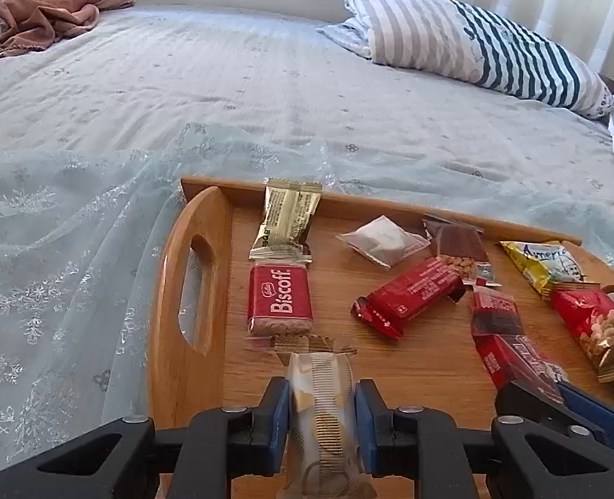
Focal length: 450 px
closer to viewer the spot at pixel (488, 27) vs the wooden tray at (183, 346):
the wooden tray at (183, 346)
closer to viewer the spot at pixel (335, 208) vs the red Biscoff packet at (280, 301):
the red Biscoff packet at (280, 301)
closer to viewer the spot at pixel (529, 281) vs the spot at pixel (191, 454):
the spot at pixel (191, 454)
